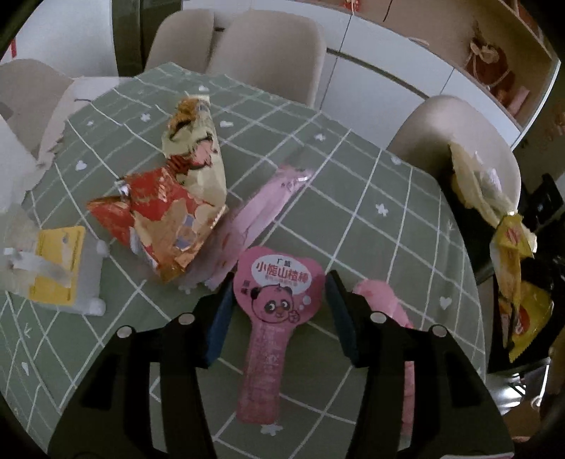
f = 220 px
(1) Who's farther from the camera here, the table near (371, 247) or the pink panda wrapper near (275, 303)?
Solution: It would be the table.
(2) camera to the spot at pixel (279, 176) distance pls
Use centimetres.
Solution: 16.3 cm from the camera.
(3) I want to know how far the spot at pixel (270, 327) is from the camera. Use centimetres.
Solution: It's 10.4 cm away.
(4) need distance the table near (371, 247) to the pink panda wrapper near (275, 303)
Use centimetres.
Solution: Close to 9.7 cm.
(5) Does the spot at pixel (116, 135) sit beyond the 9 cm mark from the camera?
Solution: Yes.
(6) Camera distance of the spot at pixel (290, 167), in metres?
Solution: The spot at pixel (290, 167) sits about 0.194 m away.
